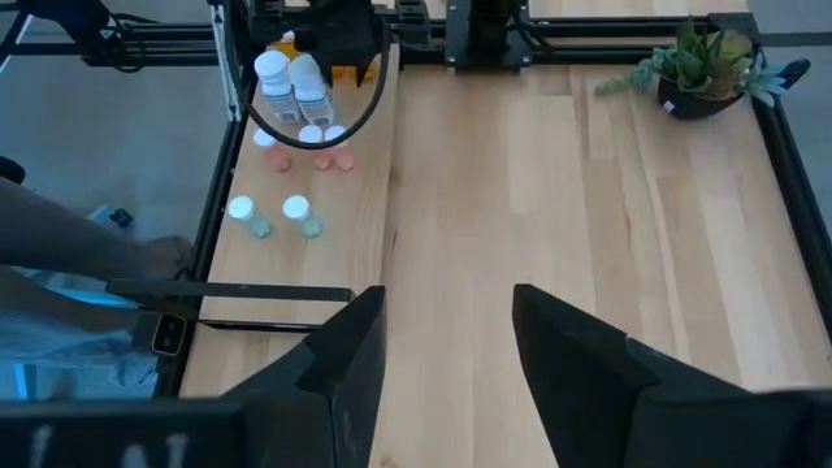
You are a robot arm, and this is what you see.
Out of the small pale medicine bottle at <243, 213> and the small white bottle at <304, 70>, which is closer to where the gripper's fingertips are?
A. the small white bottle B. the small pale medicine bottle
B
Please indicate whether the white cap at <295, 206> is to the left or right of the robot's gripper in the image.
A. right B. left
B
Would the fingertips go beyond being level with the white cap at <295, 206> if the gripper moved 8.8 inches the way it points?
A. No B. Yes
A
To head to the small white bottle at <304, 70>, should the white cap at <295, 206> move down or up in the image?
A. down B. up
B
